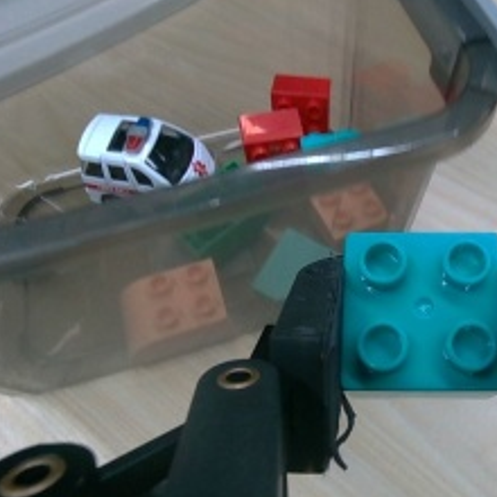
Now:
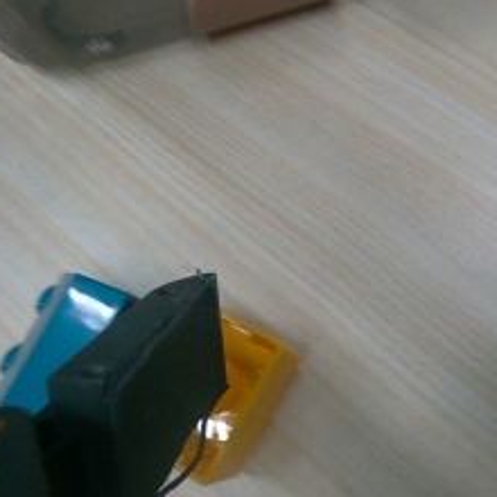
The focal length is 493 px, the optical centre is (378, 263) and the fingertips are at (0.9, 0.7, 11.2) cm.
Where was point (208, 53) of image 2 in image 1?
[141, 374]
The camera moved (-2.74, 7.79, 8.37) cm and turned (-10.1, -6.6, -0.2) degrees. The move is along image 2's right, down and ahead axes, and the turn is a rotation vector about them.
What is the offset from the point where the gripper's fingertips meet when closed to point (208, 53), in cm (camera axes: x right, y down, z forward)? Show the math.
Match in image 1: (141, 374)
Lens distortion: small
Without the rotation = (141, 374) rotated by (10.1, 6.6, 0.2) degrees = (212, 282)
Parallax in y = 282 - 53 = 229 px
Pixels from centre = 282 - 263 = 19 px
Depth = (focal length * move down - pixels from centre * move ahead) / parallax = (493 * 7.79 - 19 * 8.37) / 229 = (3840.47 - 159.03) / 229 = 3681.44 / 229 = 16.1 cm
Right of the camera = (x - centre x) * depth / focal length = (208 - 378) * 16.1 / 493 = -5.6 cm
Down from the camera = (y - centre y) * depth / focal length = (53 - 263) * 16.1 / 493 = -6.9 cm
From the fingertips = (right, down, depth) - fingertips = (-5.6, -6.9, 16.1) - (0.9, 0.7, 11.2) = (-6.5, -7.6, 4.9) cm
Would the fingertips close on that exact spot? no
